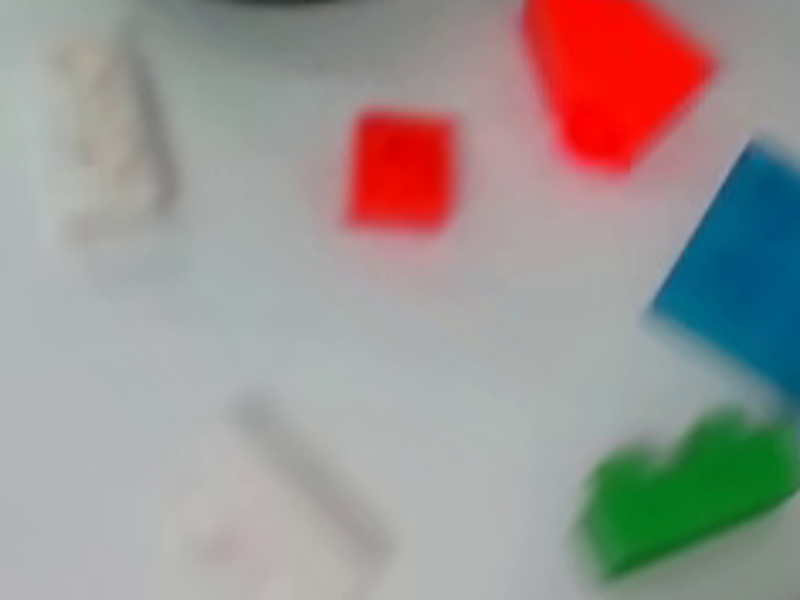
estimated width of the small red block at (618,62): 3.0 cm.
distance camera to the small red block at (618,62): 33.1 cm.
